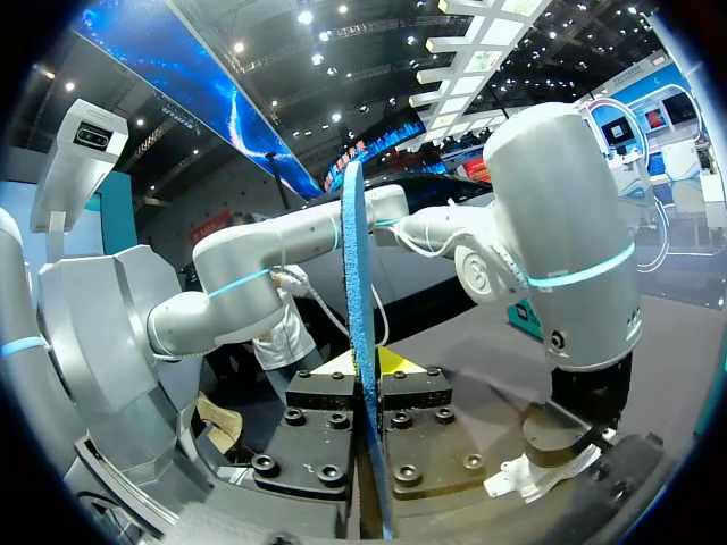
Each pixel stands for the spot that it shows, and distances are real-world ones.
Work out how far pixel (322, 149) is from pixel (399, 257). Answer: 5.34 m.
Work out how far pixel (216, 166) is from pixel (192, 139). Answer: 1.31 m.
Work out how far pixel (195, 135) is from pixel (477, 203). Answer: 6.06 m.
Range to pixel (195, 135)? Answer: 4.05 m.
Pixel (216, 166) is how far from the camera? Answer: 5.35 m.
